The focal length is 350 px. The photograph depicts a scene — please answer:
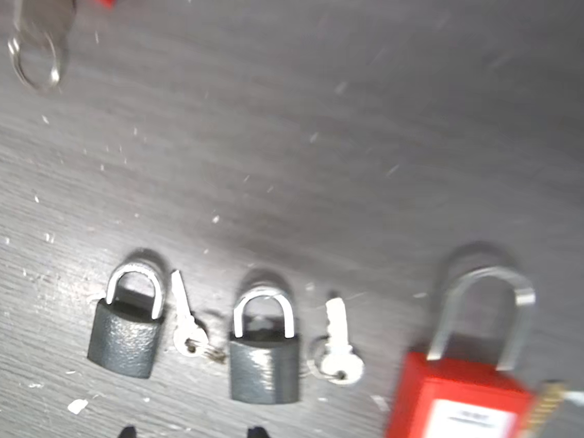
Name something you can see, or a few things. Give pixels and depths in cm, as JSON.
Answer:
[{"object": "lone red padlock", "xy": [461, 416], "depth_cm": 15.4}, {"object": "small silver key", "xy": [185, 319], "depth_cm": 15.3}]

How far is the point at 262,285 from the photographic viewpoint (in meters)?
0.156

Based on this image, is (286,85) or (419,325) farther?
(419,325)

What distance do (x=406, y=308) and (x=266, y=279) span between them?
0.061 metres

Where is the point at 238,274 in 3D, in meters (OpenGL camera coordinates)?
(-0.025, -0.024, -0.155)

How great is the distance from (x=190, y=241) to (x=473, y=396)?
12.5cm

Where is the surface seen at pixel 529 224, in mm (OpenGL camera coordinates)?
(87, -3, -167)

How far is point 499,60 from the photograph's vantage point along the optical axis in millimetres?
156

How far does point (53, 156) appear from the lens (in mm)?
136

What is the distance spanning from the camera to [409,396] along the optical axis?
0.160 meters

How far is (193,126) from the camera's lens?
143 mm

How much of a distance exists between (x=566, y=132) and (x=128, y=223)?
173 millimetres

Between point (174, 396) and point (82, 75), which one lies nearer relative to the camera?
point (82, 75)

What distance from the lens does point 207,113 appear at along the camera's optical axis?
0.469 ft

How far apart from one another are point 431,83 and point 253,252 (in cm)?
9.0

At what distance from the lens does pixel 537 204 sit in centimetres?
16.6

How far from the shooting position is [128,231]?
14.5cm
